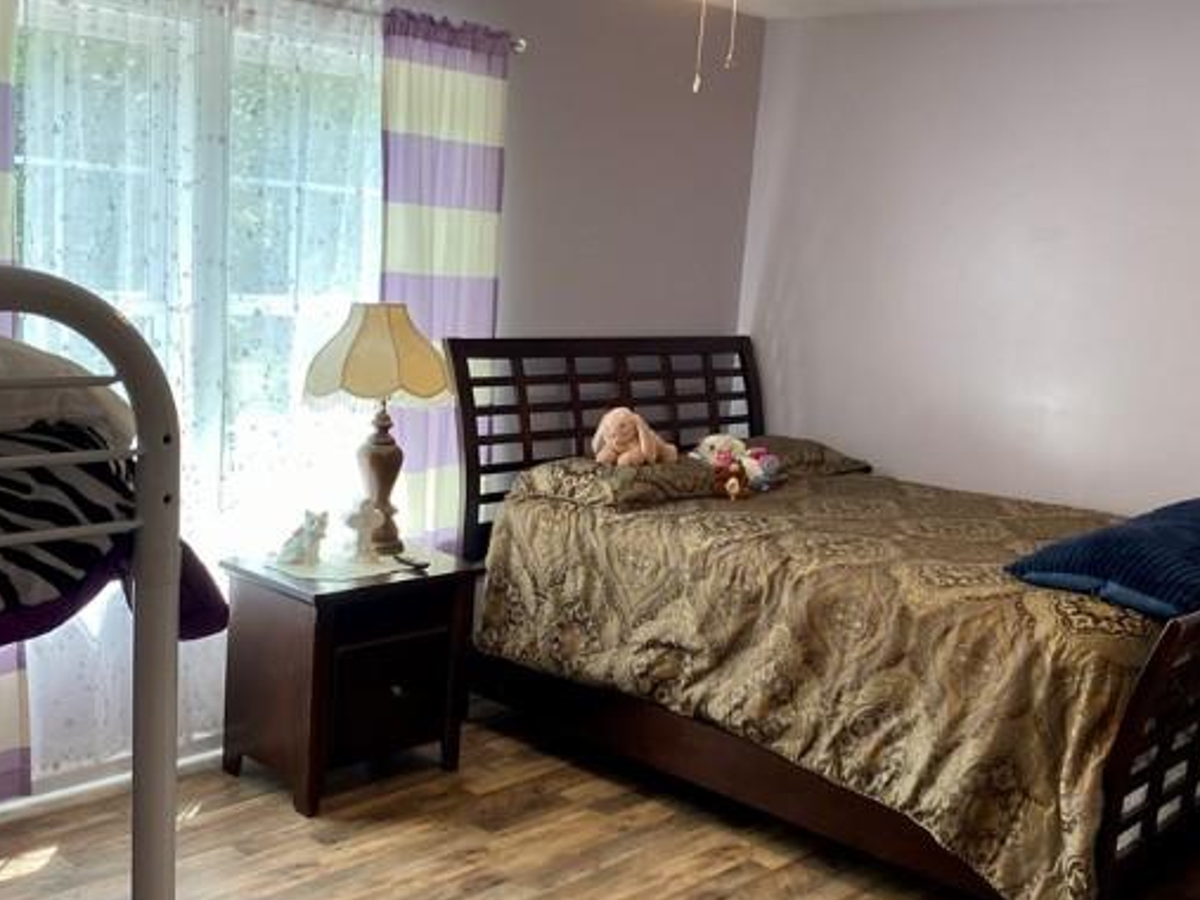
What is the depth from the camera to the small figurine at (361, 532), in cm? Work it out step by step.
Opposite edges: (367, 499), (359, 557)
Actual span parallel to the image plane ≈ 16.1 cm
Apparent span = √((367 - 359)² + (557 - 499)²) = 59 px
Focal length ≈ 1370 px
Depth = focal length × actual span / apparent span = 1370 × 16.1 / 59 = 373.8 cm
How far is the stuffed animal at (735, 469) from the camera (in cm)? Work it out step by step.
Opposite edges: (703, 437), (768, 489)
Actual span parallel to the image plane ≈ 26.6 cm
Apparent span = √((768 - 703)² + (489 - 437)²) = 83 px
Depth = focal length × actual span / apparent span = 1370 × 26.6 / 83 = 439.1 cm
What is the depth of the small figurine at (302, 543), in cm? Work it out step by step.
Opposite edges: (311, 511), (295, 568)
Actual span parallel to the image plane ≈ 15.8 cm
Apparent span = √((311 - 295)² + (568 - 511)²) = 59 px
Depth = focal length × actual span / apparent span = 1370 × 15.8 / 59 = 366.9 cm
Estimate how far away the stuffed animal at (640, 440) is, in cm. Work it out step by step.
Opposite edges: (591, 448), (677, 449)
Actual span parallel to the image plane ≈ 27.5 cm
Apparent span = √((677 - 591)² + (449 - 448)²) = 86 px
Depth = focal length × actual span / apparent span = 1370 × 27.5 / 86 = 438.1 cm
